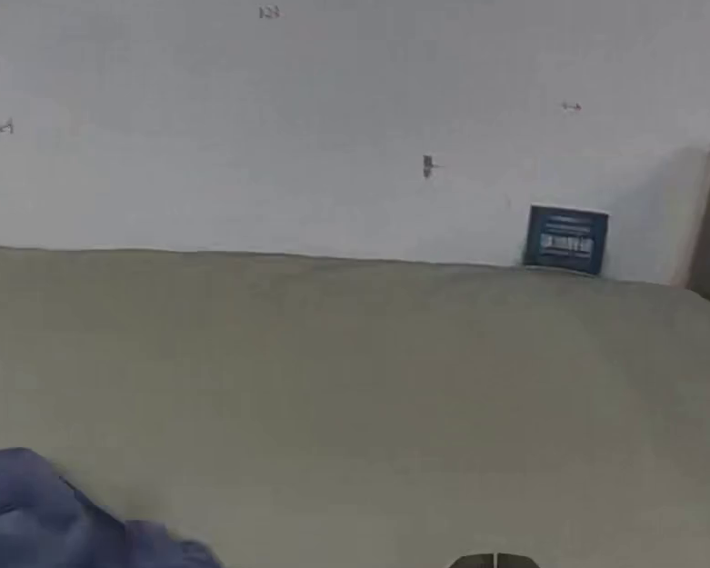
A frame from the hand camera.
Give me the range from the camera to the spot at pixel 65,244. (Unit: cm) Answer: 111.2
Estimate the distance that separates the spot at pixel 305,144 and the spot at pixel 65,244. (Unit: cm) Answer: 61.1
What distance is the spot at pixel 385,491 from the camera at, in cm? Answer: 41.9
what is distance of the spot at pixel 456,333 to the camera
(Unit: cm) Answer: 70.3
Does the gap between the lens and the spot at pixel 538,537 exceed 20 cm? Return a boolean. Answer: true
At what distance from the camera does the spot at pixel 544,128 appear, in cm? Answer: 95.3
